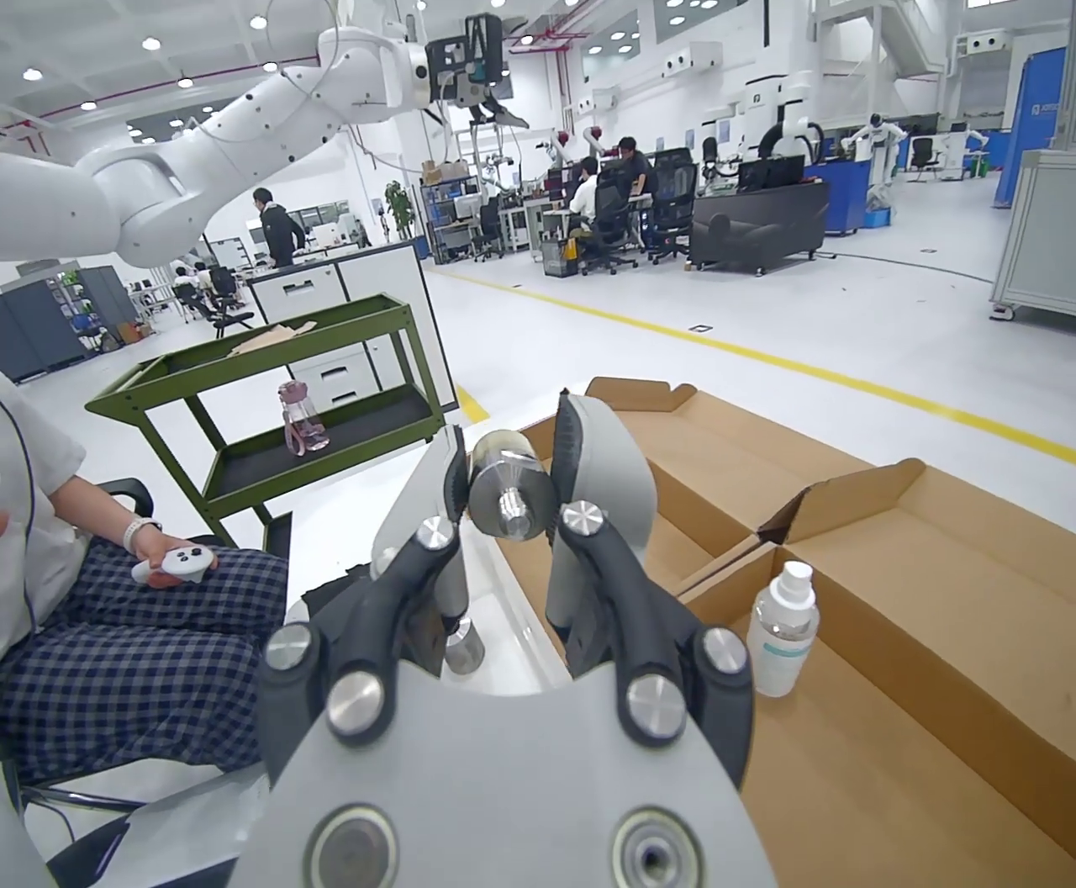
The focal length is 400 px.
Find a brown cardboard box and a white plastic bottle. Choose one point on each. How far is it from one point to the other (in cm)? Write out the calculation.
Brown cardboard box: pixel (946, 593), depth ≈ 29.0 cm
White plastic bottle: pixel (783, 630), depth ≈ 25.5 cm
Offset across the image ≈ 16.9 cm
Depth offset = 29.0 − 25.5 = 3.5 cm
Total distance = √(offset across the image² + depth offset²) = √(16.9² + 3.5²) = 17.3 cm
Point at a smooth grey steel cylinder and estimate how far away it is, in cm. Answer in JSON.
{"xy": [506, 482], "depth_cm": 10.9}
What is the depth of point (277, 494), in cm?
102.6
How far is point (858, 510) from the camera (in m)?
0.382
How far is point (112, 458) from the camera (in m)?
2.548
